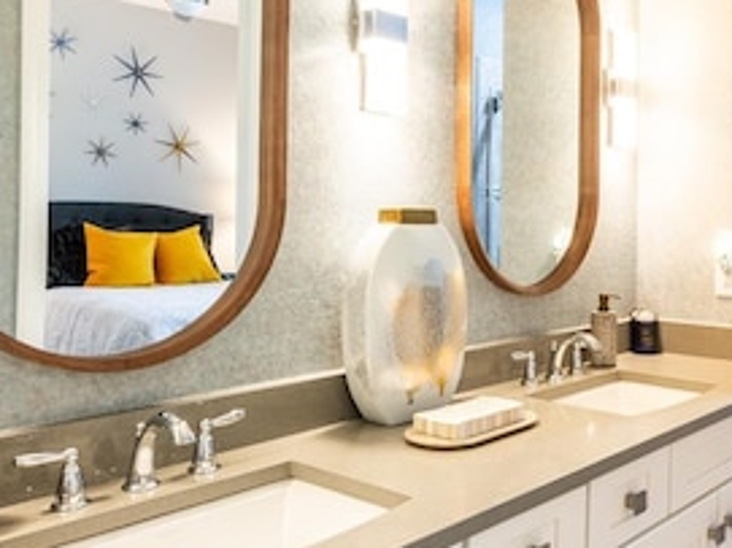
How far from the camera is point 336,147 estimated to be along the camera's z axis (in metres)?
1.69

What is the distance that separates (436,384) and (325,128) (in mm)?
582

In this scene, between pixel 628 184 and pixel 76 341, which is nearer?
pixel 76 341

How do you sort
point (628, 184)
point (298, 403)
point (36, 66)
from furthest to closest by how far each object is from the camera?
point (628, 184)
point (298, 403)
point (36, 66)

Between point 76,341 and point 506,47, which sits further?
point 506,47

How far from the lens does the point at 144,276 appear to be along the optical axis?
1469 mm

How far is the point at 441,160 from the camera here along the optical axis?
191 centimetres

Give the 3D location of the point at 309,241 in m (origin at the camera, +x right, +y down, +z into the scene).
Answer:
(-0.10, -0.07, 1.65)

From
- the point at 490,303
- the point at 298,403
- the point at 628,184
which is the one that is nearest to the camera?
the point at 298,403

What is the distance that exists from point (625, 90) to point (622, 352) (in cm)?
82

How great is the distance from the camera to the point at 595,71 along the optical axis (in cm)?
229

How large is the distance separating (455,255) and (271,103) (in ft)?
1.61

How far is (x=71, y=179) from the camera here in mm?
1390

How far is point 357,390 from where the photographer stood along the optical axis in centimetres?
166

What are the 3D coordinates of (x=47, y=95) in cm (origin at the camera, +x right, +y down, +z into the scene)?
(-48, -28, 135)

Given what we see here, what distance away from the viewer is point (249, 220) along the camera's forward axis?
1563 millimetres

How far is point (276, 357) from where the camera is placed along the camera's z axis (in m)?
1.62

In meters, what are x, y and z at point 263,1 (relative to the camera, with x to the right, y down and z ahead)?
(-0.18, -0.52, 1.56)

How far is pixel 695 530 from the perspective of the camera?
1628mm

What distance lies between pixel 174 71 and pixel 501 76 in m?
0.90

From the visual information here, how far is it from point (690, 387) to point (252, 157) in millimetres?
1231

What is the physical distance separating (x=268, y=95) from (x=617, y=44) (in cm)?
128

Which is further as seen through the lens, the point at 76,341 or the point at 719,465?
the point at 719,465
